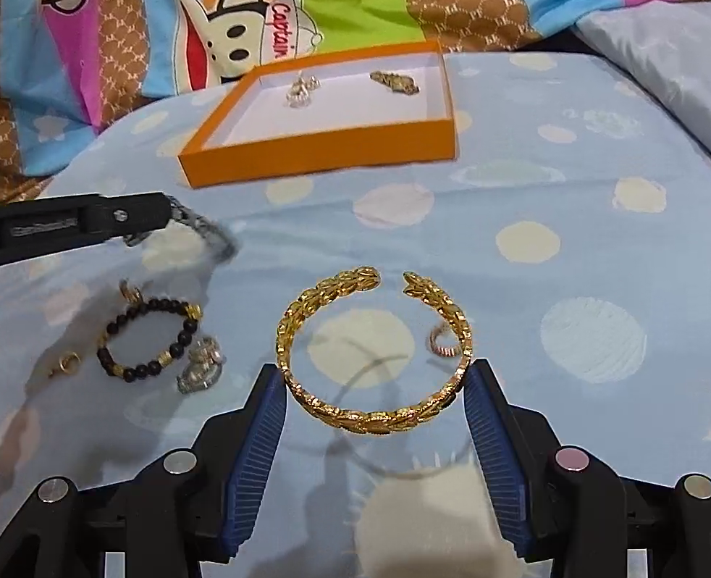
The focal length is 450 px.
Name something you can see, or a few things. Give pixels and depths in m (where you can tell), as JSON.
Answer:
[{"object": "gold leaf-pattern bangle", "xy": [374, 419]}, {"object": "watch strap", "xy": [211, 232], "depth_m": 0.286}]

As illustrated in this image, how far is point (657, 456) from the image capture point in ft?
0.441

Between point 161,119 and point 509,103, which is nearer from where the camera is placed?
point 509,103

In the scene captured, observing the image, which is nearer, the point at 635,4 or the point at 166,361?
the point at 166,361

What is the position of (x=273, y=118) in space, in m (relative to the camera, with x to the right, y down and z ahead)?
(-0.079, -0.161, 0.402)

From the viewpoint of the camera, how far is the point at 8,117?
52.5 centimetres

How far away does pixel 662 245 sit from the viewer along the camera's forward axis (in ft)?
0.663

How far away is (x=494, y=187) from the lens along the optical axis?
263mm

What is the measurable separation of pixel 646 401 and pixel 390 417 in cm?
11.3

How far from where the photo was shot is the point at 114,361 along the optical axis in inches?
8.95

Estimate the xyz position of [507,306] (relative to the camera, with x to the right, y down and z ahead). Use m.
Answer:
(0.070, 0.008, 0.201)

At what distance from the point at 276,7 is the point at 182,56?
0.152 m

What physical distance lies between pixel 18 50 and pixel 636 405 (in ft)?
2.681

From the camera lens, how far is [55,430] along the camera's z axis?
20.1 cm

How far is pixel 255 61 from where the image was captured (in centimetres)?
53.0

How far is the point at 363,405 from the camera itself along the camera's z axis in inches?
7.16

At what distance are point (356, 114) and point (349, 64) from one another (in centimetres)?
10.8

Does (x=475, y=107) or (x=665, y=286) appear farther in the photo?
(x=475, y=107)
